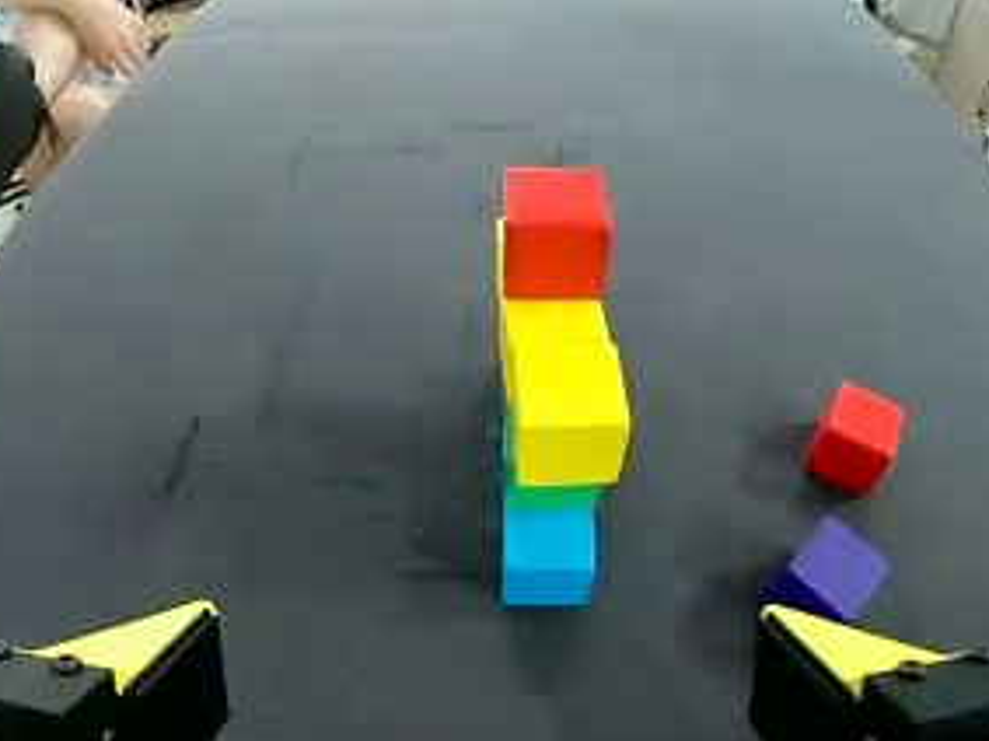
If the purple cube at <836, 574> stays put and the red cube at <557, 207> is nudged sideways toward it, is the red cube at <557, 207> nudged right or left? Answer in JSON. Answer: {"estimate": "right"}
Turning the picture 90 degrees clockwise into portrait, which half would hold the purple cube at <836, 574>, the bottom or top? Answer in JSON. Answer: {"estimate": "bottom"}
